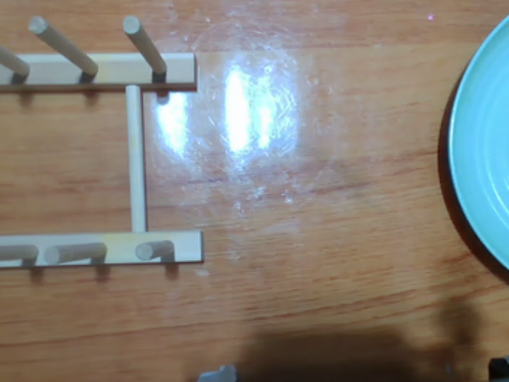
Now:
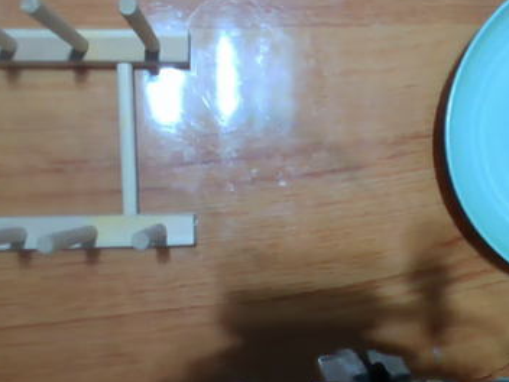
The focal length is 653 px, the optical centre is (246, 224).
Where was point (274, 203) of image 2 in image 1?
[280, 220]
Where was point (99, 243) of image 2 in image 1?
[108, 260]
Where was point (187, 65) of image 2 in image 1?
[193, 87]
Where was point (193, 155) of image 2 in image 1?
[200, 174]
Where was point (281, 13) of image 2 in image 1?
[285, 35]
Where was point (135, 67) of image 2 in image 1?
[143, 89]
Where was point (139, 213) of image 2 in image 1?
[148, 230]
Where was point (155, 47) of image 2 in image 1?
[162, 68]
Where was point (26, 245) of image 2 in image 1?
[38, 261]
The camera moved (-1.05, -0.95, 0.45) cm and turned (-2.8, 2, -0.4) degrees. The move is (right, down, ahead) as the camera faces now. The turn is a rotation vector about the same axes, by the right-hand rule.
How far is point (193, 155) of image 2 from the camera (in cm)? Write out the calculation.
Match in image 1: (200, 174)
Lens distortion: small
With the camera's turn undone = (200, 174) rotated by (2.8, -2, 0.4) degrees = (177, 141)
Parallax in x = 177 - 193 = -16 px
Pixels from centre = 177 - 246 = -69 px
Depth = (focal length · move right - pixels from centre · move ahead) / parallax = (653 · (-1.05) - (-69) · 0.45) / (-16) = (-685.65 - (-31.05)) / (-16) = -654.6 / (-16) = 40.9 cm
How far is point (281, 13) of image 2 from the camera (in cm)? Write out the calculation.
Match in image 1: (285, 35)
Lens distortion: small
With the camera's turn undone = (285, 35) rotated by (2.8, -2, 0.4) degrees = (264, 0)
Parallax in x = 264 - 281 = -17 px
Pixels from centre = 264 - 246 = 18 px
Depth = (focal length · move right - pixels from centre · move ahead) / parallax = (653 · (-1.05) - 18 · 0.45) / (-17) = (-685.65 - 8.1) / (-17) = -693.75 / (-17) = 40.8 cm
